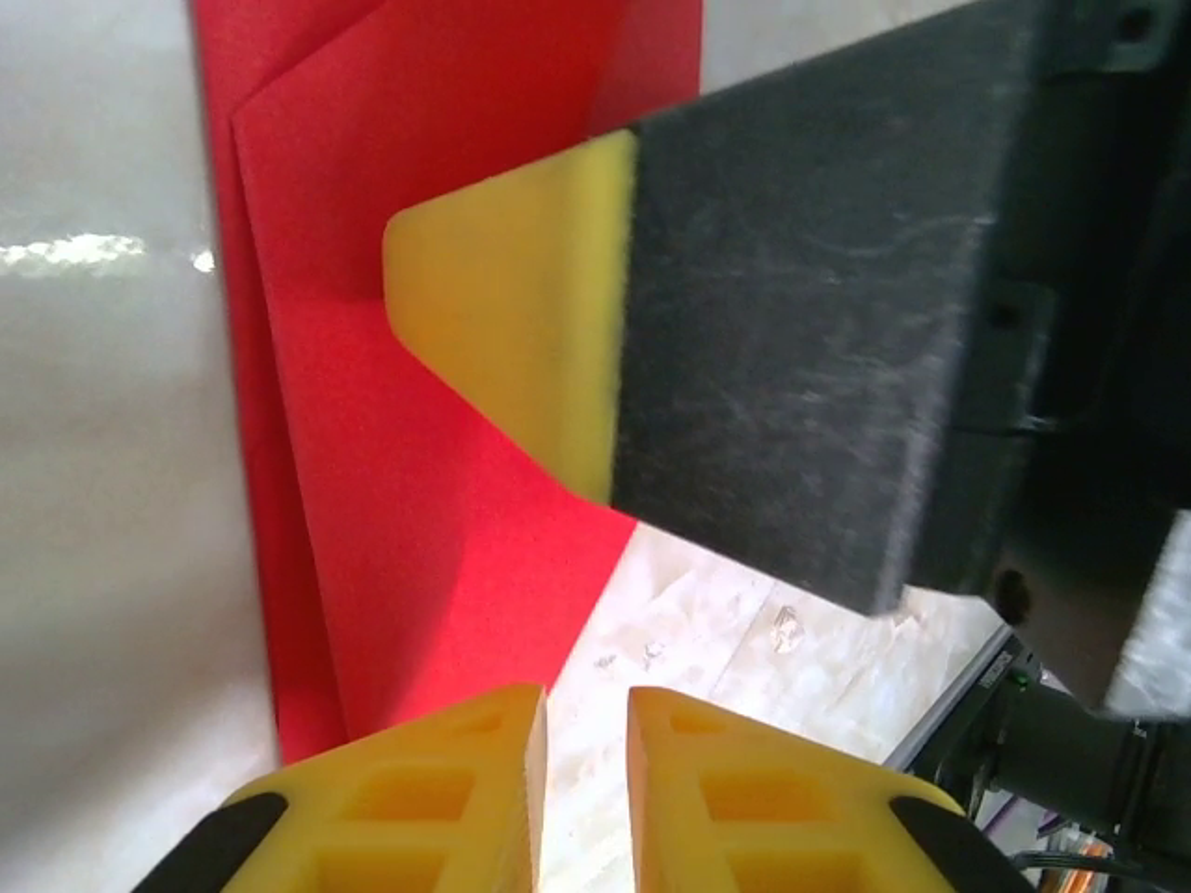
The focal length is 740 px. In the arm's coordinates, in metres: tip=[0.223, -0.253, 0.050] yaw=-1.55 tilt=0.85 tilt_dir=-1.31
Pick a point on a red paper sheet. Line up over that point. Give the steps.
Red paper sheet: pixel (432, 575)
Spot straight below the gripper: (416, 621)
Error right in the image ~ 0.003 m
Error up in the image ~ 0.007 m
Image right, in the arm's axes = (cos(yaw), sin(yaw)) = (cos(-1.55), sin(-1.55)) = (0.021, -1.000)
Image up, in the arm's axes = (-sin(yaw), cos(yaw)) = (1.000, 0.021)
Move = error right * image right + error up * image up = 0.003 * (0.021, -1.000) + 0.007 * (1.000, 0.021) = (0.007, -0.003) m
New position = tip + move = (0.223, -0.253) + (0.007, -0.003) = (0.230, -0.256) m
Length of the move = sqrt(0.007**2 + (-0.003)**2) = 0.008 m
Lined up to begin with (within 0.02 m)? 0.008 < 0.02, so yes
